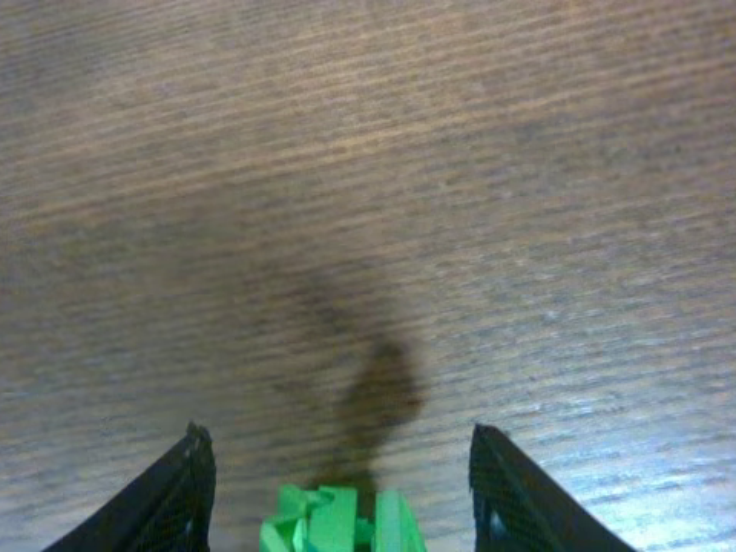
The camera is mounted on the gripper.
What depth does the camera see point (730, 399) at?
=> About 0.118 m
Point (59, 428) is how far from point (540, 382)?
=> About 0.113 m
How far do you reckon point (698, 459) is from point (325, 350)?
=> About 0.087 m
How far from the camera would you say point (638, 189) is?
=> About 0.119 m
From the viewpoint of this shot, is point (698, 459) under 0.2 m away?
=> Yep
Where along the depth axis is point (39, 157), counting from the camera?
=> About 0.114 m
